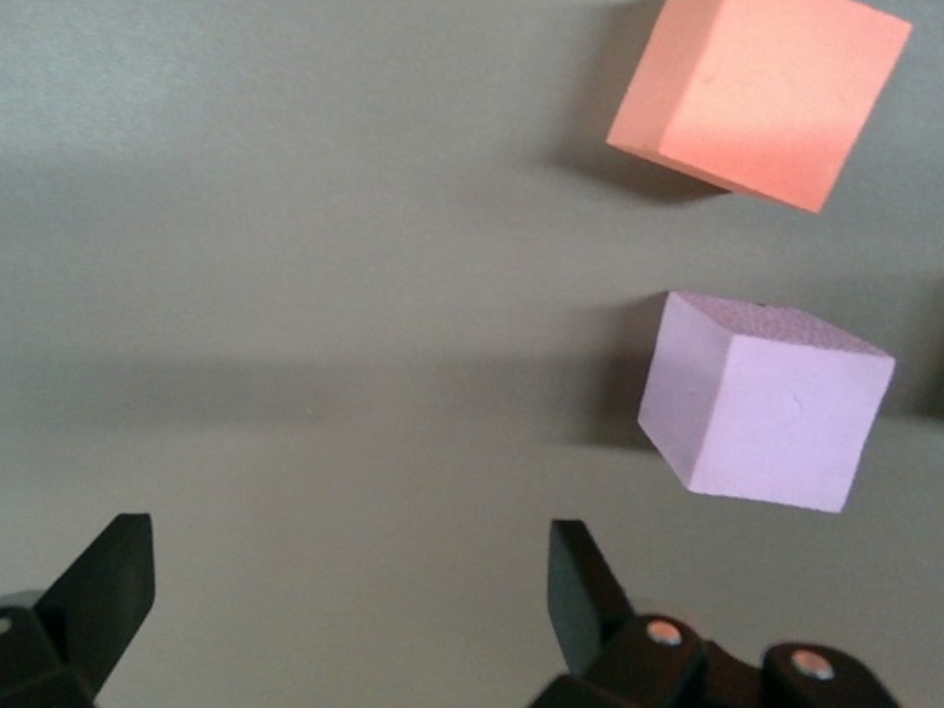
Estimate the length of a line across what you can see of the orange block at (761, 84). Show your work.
True size ≈ 8.0 cm
Edges: (648, 40), (863, 125)
Size in the image = sqrt((863 - 648)^2 + (125 - 40)^2) = 231 px
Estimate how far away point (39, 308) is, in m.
0.30
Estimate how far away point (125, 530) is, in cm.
14.0
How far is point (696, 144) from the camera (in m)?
0.22
